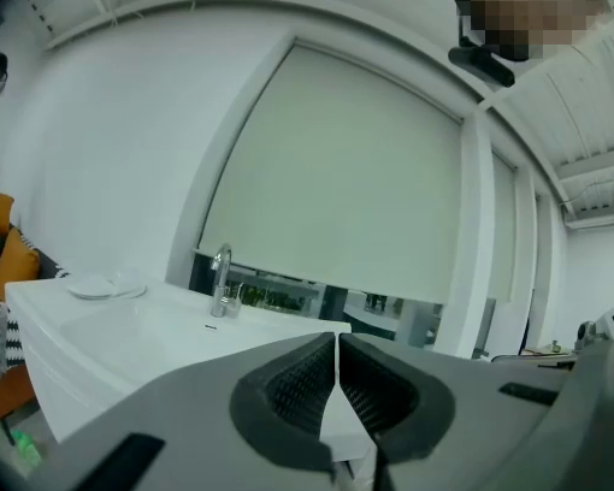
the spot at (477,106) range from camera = 87.2 centimeters.
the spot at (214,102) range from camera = 66.2 centimeters.
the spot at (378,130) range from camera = 93.4 centimeters.
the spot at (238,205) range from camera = 83.3 centimeters.
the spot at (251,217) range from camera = 83.8 centimeters.
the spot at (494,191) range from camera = 89.4 centimeters.
